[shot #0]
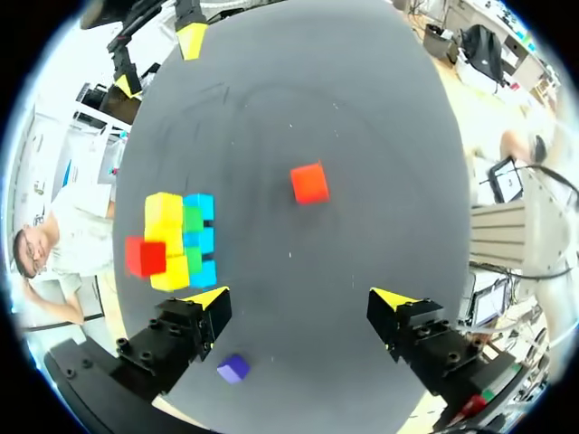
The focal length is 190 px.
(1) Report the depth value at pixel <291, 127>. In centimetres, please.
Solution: ~21.4 cm
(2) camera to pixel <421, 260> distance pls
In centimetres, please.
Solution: ~17.5 cm
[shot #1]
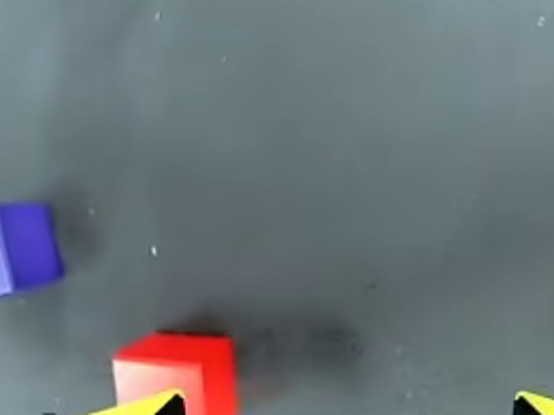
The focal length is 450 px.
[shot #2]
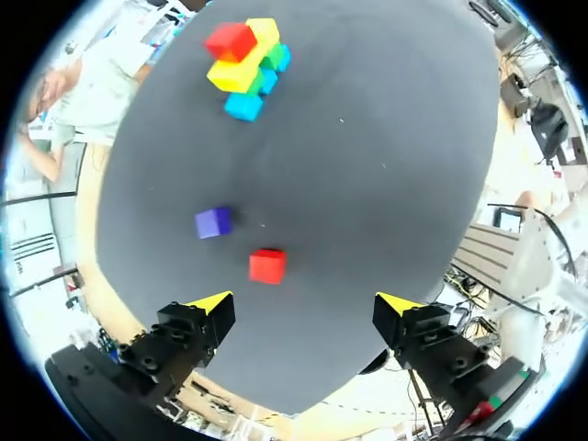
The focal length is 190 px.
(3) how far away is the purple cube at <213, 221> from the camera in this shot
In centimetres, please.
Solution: ~20.3 cm
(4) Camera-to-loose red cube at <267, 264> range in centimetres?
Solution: ~20.0 cm
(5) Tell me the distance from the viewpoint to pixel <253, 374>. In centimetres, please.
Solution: ~25.7 cm
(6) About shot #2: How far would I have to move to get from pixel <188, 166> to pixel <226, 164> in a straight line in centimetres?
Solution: ~6.5 cm
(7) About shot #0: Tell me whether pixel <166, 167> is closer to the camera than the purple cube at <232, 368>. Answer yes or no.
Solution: No
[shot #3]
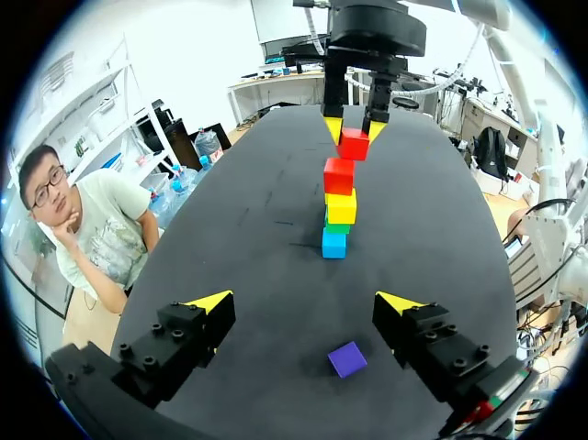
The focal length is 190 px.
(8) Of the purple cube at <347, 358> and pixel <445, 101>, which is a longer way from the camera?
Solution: Pixel <445, 101>
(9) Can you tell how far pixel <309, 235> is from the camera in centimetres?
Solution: ~29.1 cm
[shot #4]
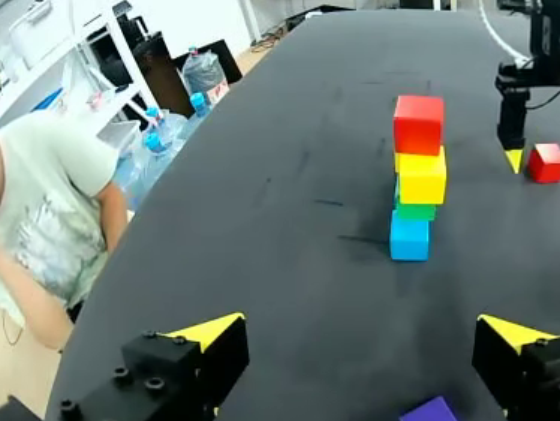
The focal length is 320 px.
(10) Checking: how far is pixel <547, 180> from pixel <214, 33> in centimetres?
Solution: ~282.8 cm
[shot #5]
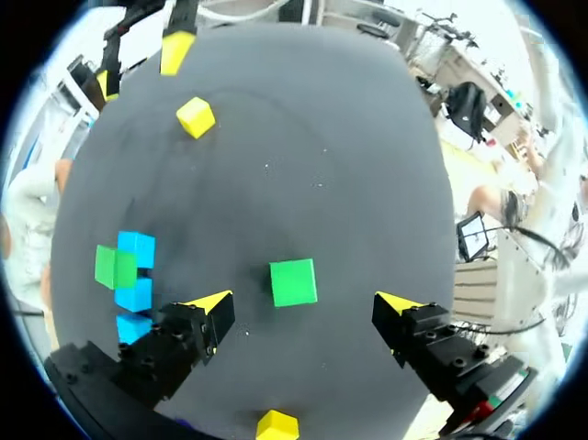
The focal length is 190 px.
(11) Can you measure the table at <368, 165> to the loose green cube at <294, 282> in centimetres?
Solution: ~14.0 cm
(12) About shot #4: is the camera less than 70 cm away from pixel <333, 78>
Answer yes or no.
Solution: Yes
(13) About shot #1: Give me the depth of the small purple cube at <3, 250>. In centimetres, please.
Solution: ~13.5 cm
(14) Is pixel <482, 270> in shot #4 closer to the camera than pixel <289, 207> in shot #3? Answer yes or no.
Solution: Yes
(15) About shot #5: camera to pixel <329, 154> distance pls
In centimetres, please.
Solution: ~18.7 cm
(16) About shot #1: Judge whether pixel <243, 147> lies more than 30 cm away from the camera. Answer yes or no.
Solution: No
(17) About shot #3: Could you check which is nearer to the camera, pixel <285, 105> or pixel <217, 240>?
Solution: Pixel <217, 240>
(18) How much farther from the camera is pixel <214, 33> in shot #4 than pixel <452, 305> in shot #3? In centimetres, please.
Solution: 226.3 cm
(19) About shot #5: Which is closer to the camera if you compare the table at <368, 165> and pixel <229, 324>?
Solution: Pixel <229, 324>
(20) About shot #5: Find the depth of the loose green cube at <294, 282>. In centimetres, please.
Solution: ~12.6 cm
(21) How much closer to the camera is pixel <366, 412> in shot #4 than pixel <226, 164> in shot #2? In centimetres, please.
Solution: 4.2 cm
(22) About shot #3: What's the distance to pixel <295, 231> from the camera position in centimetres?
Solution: ~29.9 cm
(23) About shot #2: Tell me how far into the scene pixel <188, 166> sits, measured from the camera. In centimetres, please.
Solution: ~23.1 cm
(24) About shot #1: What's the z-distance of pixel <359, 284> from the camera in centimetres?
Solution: ~13.9 cm
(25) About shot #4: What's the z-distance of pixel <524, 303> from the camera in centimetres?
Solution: ~18.1 cm
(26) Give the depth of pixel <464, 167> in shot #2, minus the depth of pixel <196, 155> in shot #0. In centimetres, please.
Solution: -6.0 cm
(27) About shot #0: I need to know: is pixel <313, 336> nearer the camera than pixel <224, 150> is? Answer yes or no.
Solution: Yes
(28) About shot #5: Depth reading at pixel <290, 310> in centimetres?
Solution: ~14.8 cm
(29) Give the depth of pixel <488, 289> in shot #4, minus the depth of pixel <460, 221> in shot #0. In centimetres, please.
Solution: 3.6 cm
